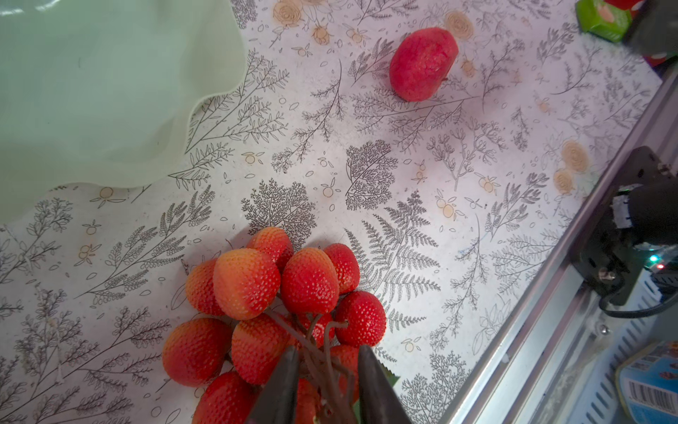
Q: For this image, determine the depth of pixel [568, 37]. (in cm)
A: I'd estimate 30.9 cm.
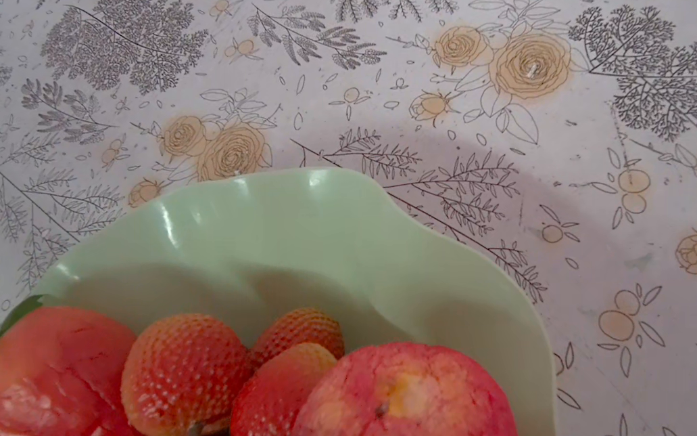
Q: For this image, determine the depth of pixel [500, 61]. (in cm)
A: I'd estimate 23.5 cm.
